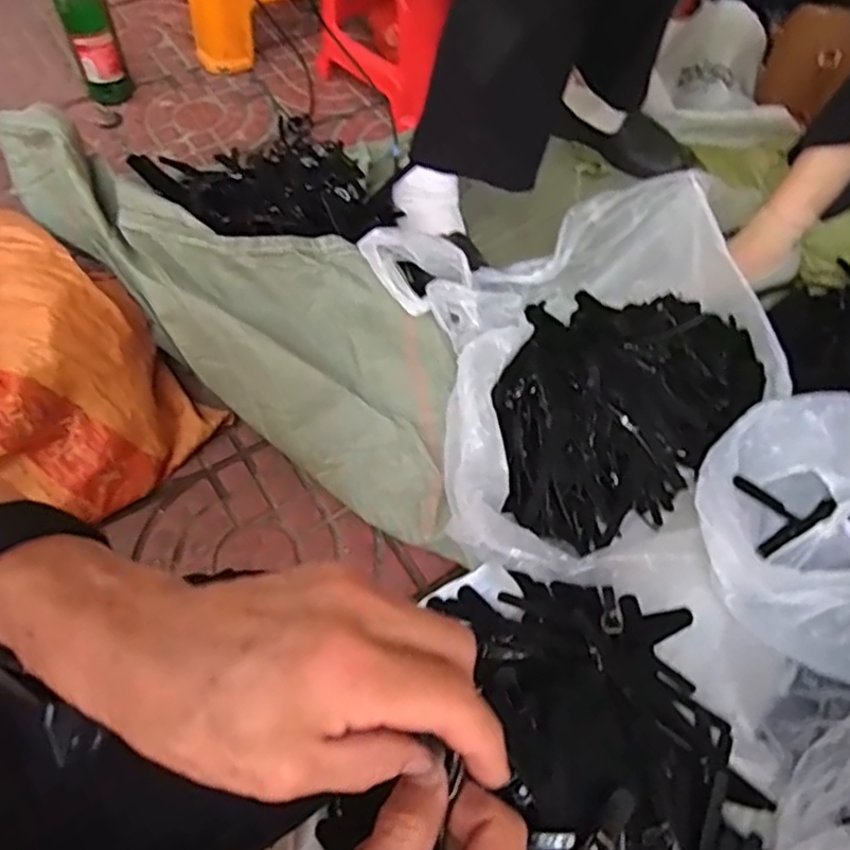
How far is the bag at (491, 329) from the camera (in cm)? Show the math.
Edges: (441, 238), (543, 563)
True size ~ 34.7 cm
Size in the image = sqrt((543 - 441)**2 + (563 - 238)**2) = 341 px
Focal length ~ 710 px
Depth = focal length * true size / size in the image = 710 * 34.7 / 341 = 72.2 cm
